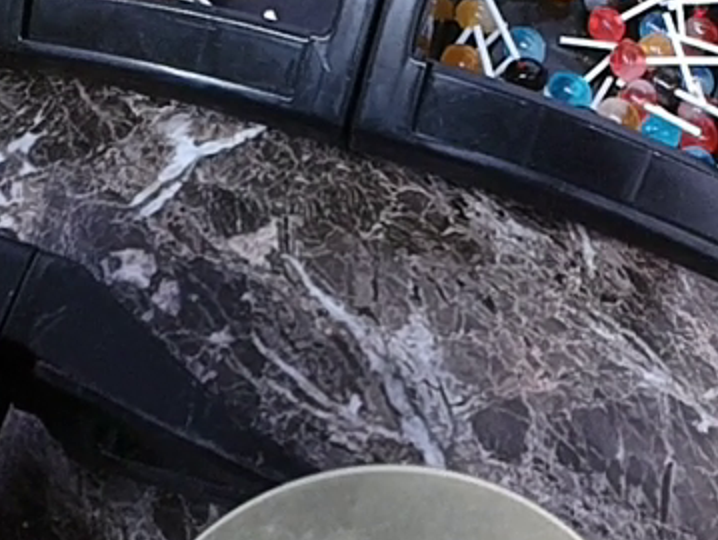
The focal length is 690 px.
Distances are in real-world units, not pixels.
The spot at column 377, row 281 is how far from the spot at column 329, row 141?
Answer: 4.1 centimeters
Camera-to-spot at column 607, row 115 range?
Answer: 21.1 centimeters
Is the spot at column 605, row 423 further away from the camera than the spot at column 535, row 535? Reply YES or NO.
Answer: YES
Is it the spot at column 193, row 391 or the spot at column 329, row 141 that's farther from the camera?
Answer: the spot at column 329, row 141
